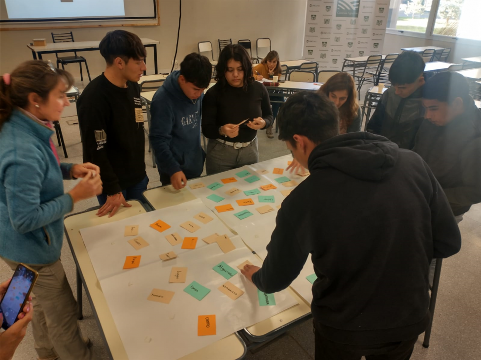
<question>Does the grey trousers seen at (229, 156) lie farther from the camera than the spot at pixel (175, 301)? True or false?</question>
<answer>true</answer>
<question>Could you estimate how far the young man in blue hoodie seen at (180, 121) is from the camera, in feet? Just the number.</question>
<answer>8.4</answer>
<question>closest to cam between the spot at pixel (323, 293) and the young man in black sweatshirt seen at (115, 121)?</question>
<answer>spot at pixel (323, 293)</answer>
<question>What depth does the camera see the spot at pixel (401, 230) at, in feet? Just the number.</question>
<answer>4.9</answer>
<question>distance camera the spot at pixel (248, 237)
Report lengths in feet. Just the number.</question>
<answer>7.3</answer>
